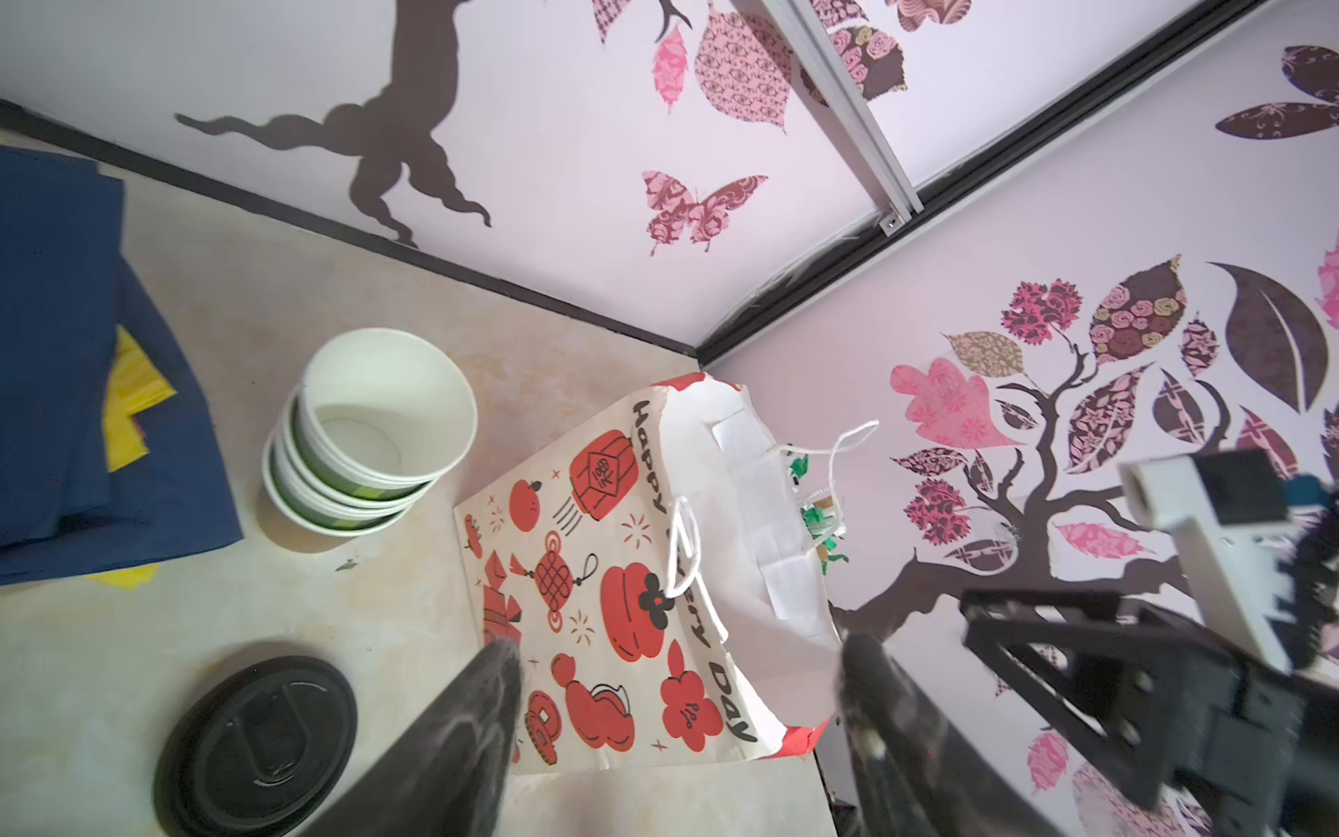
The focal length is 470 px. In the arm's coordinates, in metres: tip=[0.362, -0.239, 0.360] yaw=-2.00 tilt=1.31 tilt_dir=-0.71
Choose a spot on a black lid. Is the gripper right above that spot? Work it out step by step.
Black lid: at (258, 751)
Where the gripper would land: (257, 785)
Gap right in the picture ≈ -0.007 m
Gap up in the picture ≈ 0.015 m
Picture right, in the arm's axes = (cos(yaw), sin(yaw)) = (cos(-2.00), sin(-2.00)) = (-0.416, -0.909)
Picture up, in the arm's axes = (-sin(yaw), cos(yaw)) = (0.909, -0.416)
Move = gap right × picture right + gap up × picture up = -0.007 × (-0.416, -0.909) + 0.015 × (0.909, -0.416) = (0.017, 0.000) m
Target = tip + move = (0.362, -0.239) + (0.017, 0.000) = (0.379, -0.239) m
Length of the move = √(0.017² + 0.000²) = 0.017 m
Lined up (within 0.02 m)? 0.017 < 0.02, so yes
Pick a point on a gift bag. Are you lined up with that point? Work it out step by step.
Gift bag: at (644, 565)
Where the gripper would land: (257, 785)
Gap right in the picture ≈ 0.120 m
Gap up in the picture ≈ 0.100 m
Picture right, in the arm's axes = (cos(yaw), sin(yaw)) = (cos(-2.00), sin(-2.00)) = (-0.416, -0.909)
Picture up, in the arm's axes = (-sin(yaw), cos(yaw)) = (0.909, -0.416)
Move = gap right × picture right + gap up × picture up = 0.120 × (-0.416, -0.909) + 0.100 × (0.909, -0.416) = (0.041, -0.151) m
Target = tip + move = (0.362, -0.239) + (0.041, -0.151) = (0.403, -0.390) m
Length of the move = √(0.041² + (-0.151)²) = 0.156 m
Lined up (within 0.02 m)? 0.156 ≥ 0.02, so no
